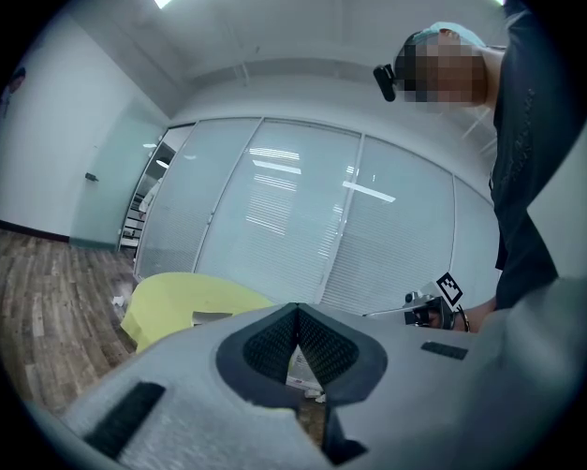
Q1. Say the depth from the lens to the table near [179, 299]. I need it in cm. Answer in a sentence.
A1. The picture puts the table near [179, 299] at a depth of 51.7 cm.

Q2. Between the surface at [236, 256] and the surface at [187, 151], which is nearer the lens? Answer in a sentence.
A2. Of the surface at [236, 256] and the surface at [187, 151], the one nearer the lens is the surface at [236, 256].

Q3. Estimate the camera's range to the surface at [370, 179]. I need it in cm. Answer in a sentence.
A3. The range from the camera to the surface at [370, 179] is 108.9 cm.

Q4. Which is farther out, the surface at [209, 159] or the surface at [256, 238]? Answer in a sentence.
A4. As for the surface at [209, 159] and the surface at [256, 238], the farther away is the surface at [209, 159].

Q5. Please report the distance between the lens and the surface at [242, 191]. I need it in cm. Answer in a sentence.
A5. The camera sees the surface at [242, 191] at a depth of 119.9 cm.

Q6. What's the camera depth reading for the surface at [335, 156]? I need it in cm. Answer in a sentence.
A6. The camera's distance to the surface at [335, 156] comes out to 115.7 cm.

